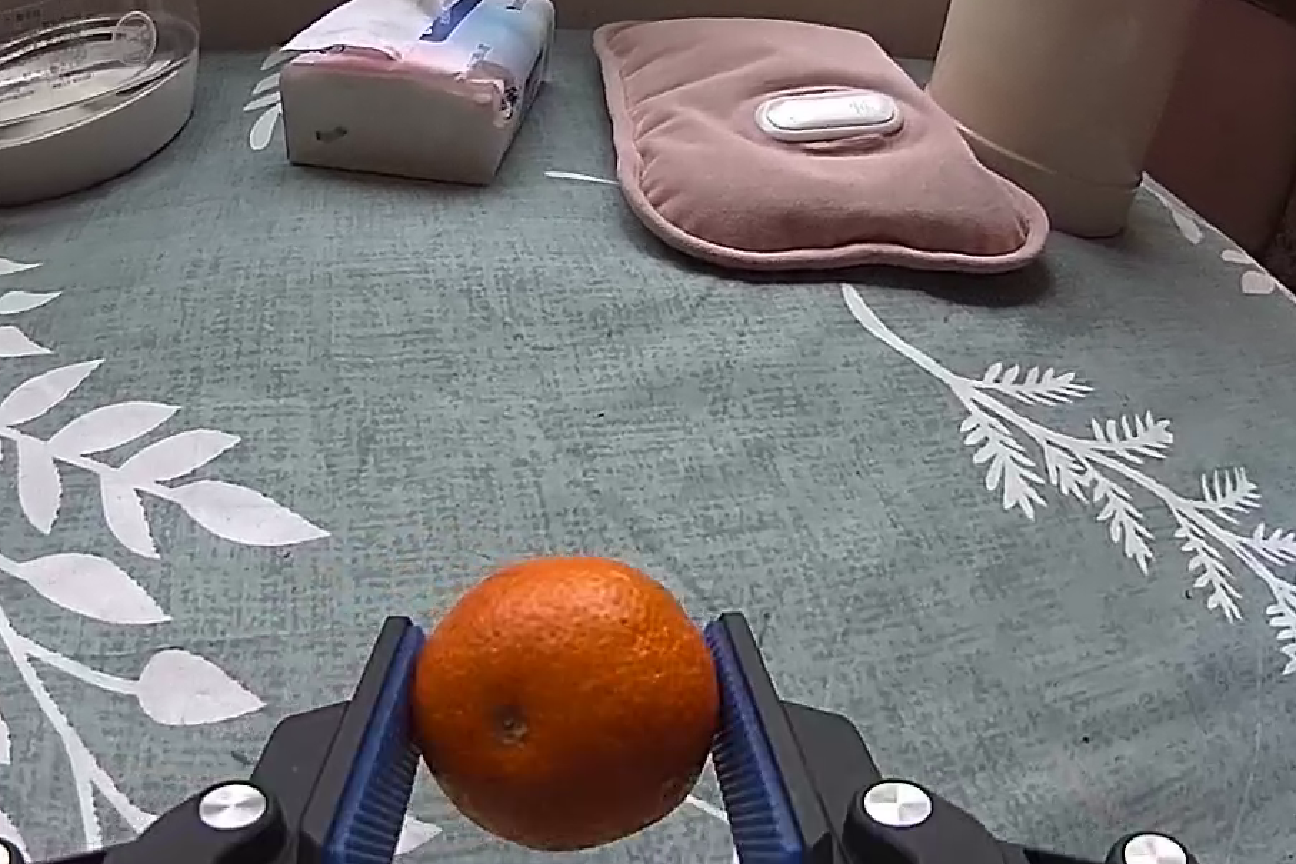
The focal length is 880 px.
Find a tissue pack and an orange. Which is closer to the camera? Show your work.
Tissue pack: at (417, 80), depth ≈ 31.9 cm
Orange: at (569, 680), depth ≈ 9.7 cm
Comparison: 9.7 < 31.9
Answer: orange
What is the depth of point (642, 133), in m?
0.350
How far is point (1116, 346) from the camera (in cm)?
29.0
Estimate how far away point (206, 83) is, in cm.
42.6
